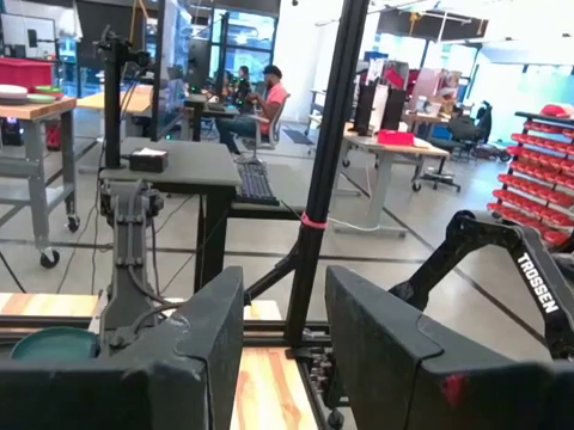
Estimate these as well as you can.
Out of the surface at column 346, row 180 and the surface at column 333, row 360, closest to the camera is the surface at column 333, row 360.
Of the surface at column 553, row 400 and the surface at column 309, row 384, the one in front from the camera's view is the surface at column 553, row 400.
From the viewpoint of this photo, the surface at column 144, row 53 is 1.30m away.
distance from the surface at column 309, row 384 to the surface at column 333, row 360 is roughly 0.16m
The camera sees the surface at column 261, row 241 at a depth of 3.29m.
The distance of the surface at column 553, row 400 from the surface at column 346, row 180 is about 5.19m.
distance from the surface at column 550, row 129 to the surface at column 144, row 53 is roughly 4.67m
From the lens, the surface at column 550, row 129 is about 4.50m away.
